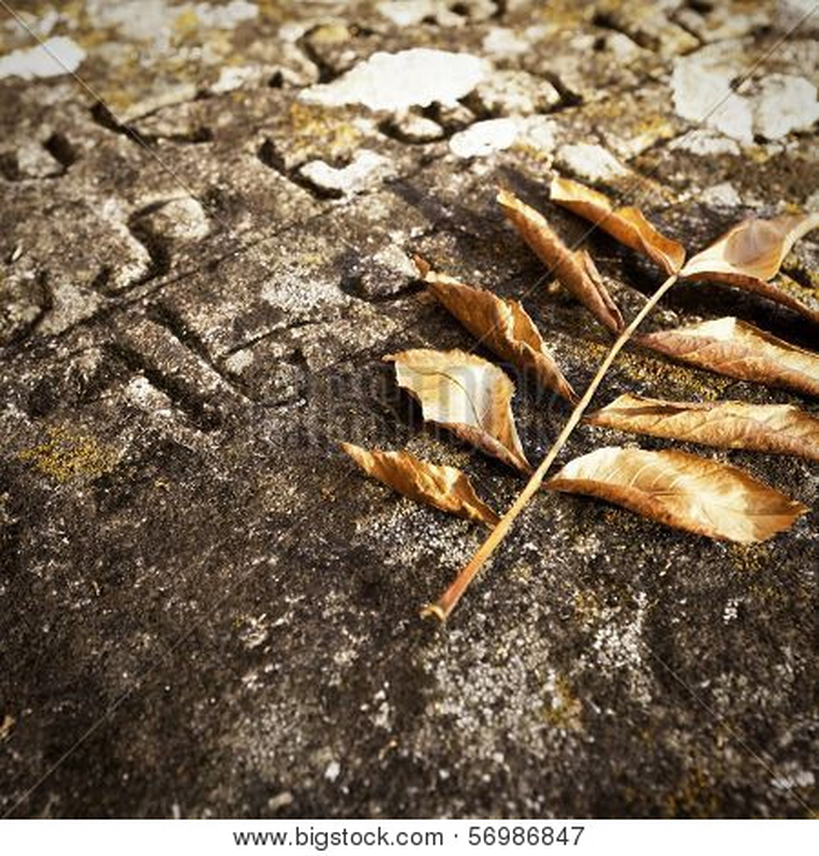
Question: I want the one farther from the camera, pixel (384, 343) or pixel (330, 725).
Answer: Pixel (384, 343).

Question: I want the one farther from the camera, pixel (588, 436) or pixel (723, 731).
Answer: Pixel (588, 436).

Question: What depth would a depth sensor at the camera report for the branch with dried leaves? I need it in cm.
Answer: 31.0 cm.

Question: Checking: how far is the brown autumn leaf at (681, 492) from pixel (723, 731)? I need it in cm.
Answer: 6.2 cm.

